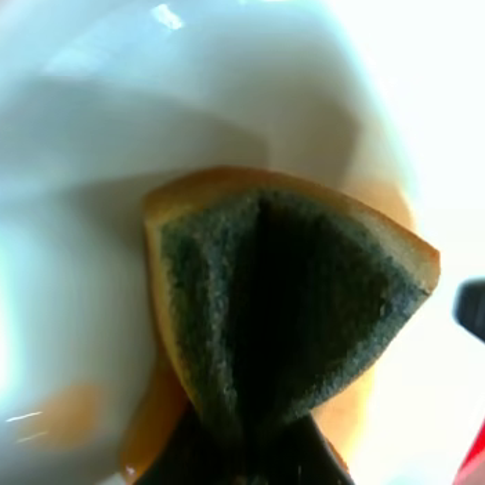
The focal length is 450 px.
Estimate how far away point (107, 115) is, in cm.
7.1
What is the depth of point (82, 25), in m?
0.064
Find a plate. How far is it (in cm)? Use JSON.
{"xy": [73, 93], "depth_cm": 6.7}
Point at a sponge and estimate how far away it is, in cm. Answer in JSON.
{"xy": [292, 278], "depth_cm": 7.7}
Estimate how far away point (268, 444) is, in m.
0.073
